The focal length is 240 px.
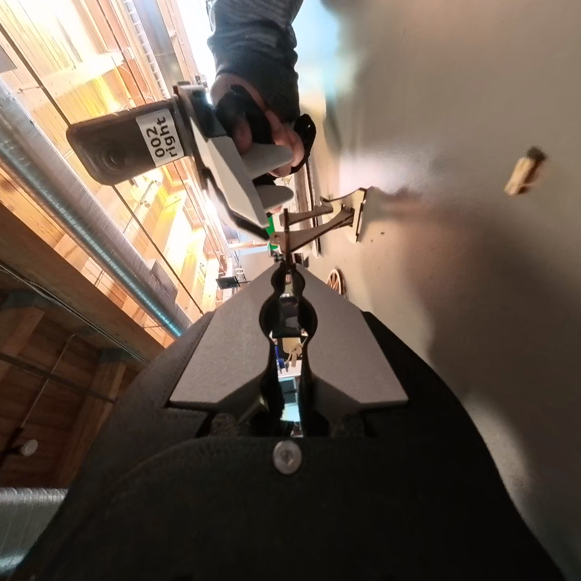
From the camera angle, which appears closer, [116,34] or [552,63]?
[552,63]

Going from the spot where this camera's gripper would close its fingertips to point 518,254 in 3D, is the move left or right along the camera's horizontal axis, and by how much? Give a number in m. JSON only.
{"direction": "right", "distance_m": 0.048}

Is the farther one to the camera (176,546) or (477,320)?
(477,320)

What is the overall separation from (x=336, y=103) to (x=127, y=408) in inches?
8.10

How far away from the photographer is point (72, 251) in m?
2.783

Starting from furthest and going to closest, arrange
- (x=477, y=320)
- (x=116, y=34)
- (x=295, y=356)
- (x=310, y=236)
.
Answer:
(x=116, y=34) > (x=295, y=356) > (x=310, y=236) > (x=477, y=320)

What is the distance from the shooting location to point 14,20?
2.750m

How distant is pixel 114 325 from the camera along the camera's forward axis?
2896 mm

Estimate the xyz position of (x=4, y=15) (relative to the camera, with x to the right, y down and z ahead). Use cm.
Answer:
(-311.0, -299.8, 265.5)

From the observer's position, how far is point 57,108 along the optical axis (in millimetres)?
2450

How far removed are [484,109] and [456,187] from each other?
1.7cm

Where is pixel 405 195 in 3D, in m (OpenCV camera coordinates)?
(0.045, -0.037, 0.095)

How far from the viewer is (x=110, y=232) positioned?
102.06 inches

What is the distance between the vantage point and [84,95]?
361.5 centimetres

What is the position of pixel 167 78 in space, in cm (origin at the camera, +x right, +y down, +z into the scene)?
(-240.7, -415.5, 477.1)

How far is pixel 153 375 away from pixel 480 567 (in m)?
0.079

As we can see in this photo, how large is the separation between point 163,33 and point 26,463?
255.36 inches

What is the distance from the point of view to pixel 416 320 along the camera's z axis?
102 millimetres

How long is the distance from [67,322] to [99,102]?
142.07 inches

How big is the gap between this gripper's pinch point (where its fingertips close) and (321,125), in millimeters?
165

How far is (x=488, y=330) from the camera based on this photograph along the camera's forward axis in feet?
0.209

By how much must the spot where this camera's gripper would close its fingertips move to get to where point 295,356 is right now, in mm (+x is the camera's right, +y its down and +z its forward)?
(55, 703, 2394)

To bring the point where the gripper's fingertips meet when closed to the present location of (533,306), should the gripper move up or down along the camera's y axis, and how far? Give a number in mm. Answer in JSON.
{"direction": "down", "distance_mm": 18}

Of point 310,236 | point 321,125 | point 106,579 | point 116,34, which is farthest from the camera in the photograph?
point 116,34

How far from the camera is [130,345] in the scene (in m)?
3.217

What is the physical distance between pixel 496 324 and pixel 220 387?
0.241 feet

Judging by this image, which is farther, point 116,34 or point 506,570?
point 116,34
